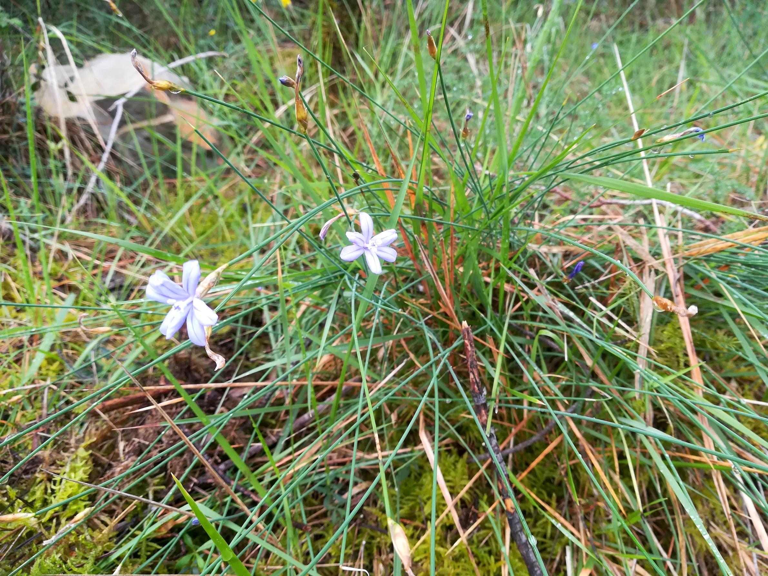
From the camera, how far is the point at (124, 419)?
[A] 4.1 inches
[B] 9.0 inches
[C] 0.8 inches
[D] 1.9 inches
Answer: B
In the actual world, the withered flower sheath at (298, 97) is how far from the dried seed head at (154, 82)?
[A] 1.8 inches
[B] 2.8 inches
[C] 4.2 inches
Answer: A
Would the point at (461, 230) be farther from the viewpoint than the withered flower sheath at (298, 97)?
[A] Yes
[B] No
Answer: A
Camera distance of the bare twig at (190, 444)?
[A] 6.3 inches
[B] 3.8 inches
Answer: A
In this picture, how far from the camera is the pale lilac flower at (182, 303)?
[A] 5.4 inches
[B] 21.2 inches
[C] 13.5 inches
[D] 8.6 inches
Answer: A
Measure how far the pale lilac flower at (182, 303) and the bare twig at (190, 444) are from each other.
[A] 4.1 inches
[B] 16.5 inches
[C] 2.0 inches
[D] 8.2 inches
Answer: C
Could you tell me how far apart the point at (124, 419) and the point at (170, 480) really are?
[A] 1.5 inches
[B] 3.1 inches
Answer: A
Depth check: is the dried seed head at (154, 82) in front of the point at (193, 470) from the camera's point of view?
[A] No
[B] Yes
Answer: B
